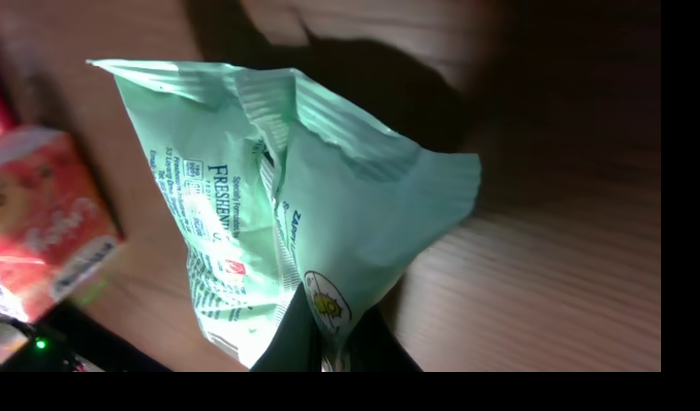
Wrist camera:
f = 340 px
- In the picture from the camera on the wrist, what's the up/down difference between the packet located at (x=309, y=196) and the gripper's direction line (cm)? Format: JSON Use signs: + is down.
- {"down_cm": -4.1}
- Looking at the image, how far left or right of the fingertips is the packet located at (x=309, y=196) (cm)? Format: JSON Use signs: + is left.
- {"left_cm": 0.3}
